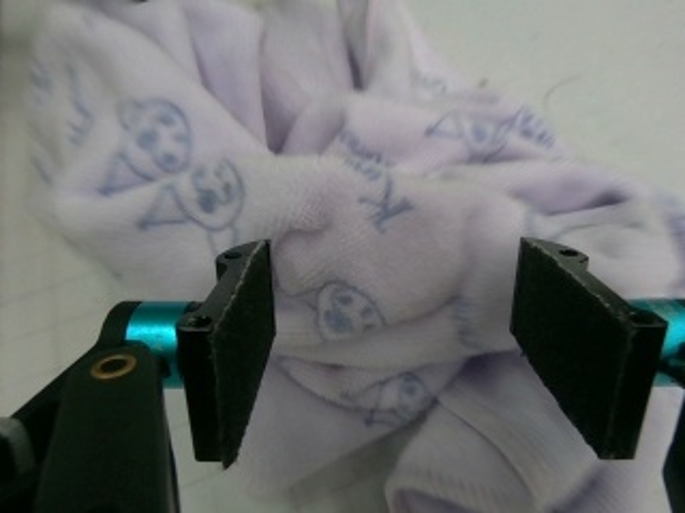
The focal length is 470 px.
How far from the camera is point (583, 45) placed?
0.264 meters

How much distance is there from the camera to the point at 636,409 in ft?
0.232

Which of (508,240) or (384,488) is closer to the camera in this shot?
(508,240)

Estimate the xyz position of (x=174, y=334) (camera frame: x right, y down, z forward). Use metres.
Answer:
(-0.028, 0.013, 0.077)

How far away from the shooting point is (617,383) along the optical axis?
0.071 m

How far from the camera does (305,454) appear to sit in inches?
5.72

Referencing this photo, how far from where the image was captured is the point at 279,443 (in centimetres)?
14.7

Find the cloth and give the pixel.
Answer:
[322, 161]

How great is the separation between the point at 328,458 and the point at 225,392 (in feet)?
0.281

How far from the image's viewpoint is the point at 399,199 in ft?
0.381

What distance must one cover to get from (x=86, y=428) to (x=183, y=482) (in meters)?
0.112

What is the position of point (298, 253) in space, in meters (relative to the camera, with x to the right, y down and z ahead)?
(-0.012, -0.001, 0.126)

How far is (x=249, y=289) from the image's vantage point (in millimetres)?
87

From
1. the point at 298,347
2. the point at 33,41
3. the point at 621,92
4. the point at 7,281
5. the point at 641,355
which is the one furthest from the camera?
the point at 33,41

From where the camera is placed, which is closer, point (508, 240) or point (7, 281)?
point (508, 240)

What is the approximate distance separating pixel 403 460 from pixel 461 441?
0.67 inches

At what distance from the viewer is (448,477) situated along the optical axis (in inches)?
4.72

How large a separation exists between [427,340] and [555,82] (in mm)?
189
